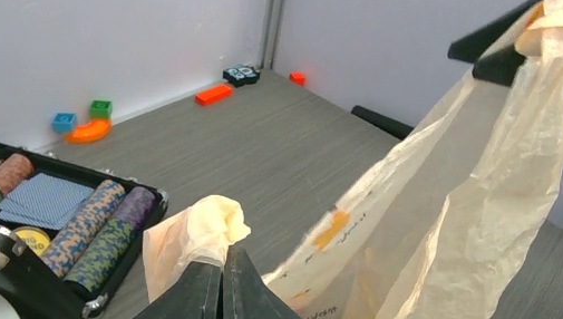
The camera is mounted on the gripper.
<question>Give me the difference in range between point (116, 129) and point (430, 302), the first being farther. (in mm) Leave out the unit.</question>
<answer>473</answer>
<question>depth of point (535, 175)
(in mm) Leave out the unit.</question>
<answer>310</answer>
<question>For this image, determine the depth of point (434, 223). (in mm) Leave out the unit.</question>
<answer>324</answer>
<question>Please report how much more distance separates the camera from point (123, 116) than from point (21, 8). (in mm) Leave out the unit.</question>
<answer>206</answer>
